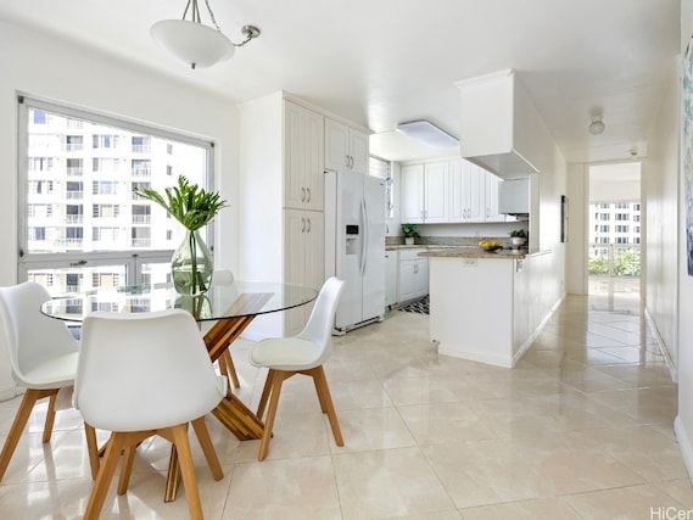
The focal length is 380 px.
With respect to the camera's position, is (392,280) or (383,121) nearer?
(383,121)

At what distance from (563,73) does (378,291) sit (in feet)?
9.62

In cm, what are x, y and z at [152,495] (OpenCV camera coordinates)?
(-78, 96, 156)

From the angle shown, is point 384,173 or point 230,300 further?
point 384,173

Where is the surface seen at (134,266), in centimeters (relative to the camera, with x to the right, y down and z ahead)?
(-186, 5, 338)

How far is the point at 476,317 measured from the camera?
3.22m

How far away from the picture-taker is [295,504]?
4.88 feet

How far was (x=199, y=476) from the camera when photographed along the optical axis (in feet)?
5.48

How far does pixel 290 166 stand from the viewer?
3725 mm

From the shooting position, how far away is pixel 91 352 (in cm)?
124

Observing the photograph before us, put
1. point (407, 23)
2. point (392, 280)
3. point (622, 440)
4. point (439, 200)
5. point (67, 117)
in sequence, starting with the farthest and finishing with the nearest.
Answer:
point (439, 200)
point (392, 280)
point (67, 117)
point (407, 23)
point (622, 440)

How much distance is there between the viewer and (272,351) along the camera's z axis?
2029 millimetres

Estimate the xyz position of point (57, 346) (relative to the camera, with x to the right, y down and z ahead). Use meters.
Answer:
(-1.49, 0.45, 2.01)

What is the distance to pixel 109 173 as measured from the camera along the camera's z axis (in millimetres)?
3201

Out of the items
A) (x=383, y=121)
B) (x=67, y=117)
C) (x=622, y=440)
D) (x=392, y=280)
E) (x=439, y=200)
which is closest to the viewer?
(x=622, y=440)

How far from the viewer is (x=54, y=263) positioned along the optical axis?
2860mm

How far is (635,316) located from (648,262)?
737mm

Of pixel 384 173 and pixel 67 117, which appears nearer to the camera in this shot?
pixel 67 117

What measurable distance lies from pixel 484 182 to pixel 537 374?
3.88 metres

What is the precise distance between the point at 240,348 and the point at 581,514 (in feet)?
9.70

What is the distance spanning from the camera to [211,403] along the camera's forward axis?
1.40 meters

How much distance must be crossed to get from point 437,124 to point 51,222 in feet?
12.8

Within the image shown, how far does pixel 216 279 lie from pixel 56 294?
1243mm
